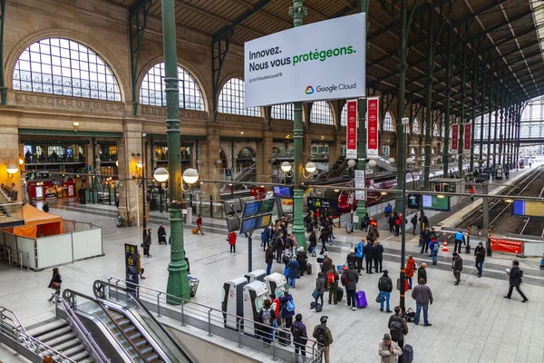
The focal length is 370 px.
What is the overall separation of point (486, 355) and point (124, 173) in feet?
80.6

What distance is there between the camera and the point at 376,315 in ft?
37.6

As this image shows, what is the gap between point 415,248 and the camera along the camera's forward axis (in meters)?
19.8

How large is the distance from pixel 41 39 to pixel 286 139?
27.6 meters

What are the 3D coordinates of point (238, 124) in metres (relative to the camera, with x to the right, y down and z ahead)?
(-3.32, -5.53, 36.16)

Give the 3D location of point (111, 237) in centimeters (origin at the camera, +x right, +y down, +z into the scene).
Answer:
(-1002, 347, 2308)

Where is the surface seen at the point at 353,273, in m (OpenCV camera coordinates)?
(2.58, 2.92, 11.77)

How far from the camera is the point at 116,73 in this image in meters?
25.9

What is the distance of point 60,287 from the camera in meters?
12.9

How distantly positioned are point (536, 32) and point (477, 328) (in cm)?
4783

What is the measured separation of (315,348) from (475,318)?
543 cm

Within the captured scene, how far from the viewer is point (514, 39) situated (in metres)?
45.5

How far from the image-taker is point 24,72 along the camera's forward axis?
21719 mm

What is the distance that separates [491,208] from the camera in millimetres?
39688

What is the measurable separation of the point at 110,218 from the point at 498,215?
114ft

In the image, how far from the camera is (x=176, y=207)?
35.8 ft

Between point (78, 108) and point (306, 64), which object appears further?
point (78, 108)

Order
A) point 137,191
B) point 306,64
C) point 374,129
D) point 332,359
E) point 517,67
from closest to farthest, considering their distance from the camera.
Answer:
1. point 332,359
2. point 306,64
3. point 374,129
4. point 137,191
5. point 517,67

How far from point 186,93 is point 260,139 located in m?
10.4

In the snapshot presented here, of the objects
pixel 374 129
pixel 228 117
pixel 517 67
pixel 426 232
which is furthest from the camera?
pixel 517 67

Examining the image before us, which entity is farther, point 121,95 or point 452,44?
point 452,44

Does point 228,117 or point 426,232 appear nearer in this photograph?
point 426,232

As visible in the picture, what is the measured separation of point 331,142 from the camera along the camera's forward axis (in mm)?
51125
